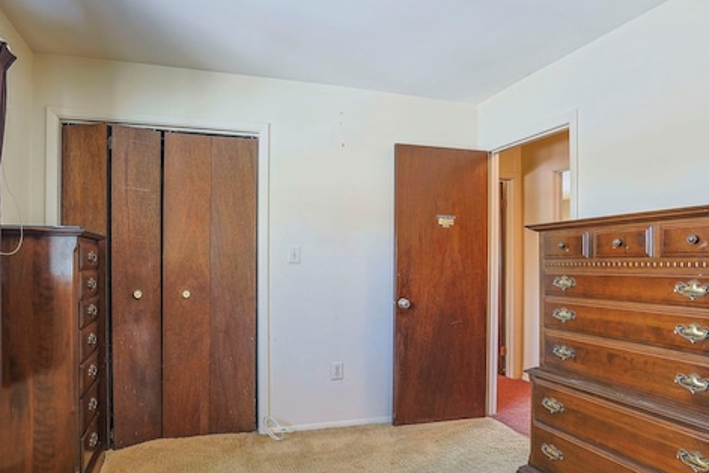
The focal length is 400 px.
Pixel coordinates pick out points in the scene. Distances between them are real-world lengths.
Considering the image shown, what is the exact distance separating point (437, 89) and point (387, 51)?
2.14ft

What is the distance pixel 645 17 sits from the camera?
2.12 meters

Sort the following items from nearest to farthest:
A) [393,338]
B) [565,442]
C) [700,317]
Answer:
[700,317] < [565,442] < [393,338]

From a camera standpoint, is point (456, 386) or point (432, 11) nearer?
point (432, 11)

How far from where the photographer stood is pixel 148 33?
6.71ft

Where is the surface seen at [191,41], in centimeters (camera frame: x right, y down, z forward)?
(-89, -104, 214)

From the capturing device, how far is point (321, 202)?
2.71m

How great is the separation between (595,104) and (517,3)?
0.72 metres

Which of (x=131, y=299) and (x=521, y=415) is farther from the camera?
(x=521, y=415)

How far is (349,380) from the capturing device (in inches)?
107

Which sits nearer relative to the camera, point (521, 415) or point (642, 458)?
point (642, 458)

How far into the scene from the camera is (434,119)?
3.06 meters

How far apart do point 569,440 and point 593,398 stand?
241 mm

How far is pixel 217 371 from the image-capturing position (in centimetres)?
240

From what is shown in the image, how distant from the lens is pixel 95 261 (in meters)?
1.92

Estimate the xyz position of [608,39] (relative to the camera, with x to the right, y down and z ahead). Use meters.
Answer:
(1.25, -0.98, 2.28)

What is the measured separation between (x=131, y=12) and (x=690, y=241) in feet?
8.03

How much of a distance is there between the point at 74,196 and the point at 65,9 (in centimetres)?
94

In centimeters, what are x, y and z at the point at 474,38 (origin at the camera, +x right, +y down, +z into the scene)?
(61, -103, 228)

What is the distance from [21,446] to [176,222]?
134 cm

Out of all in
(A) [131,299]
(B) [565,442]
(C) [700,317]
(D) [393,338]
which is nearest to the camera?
(C) [700,317]

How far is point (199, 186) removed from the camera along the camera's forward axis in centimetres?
242

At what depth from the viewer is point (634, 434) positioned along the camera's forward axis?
162 cm
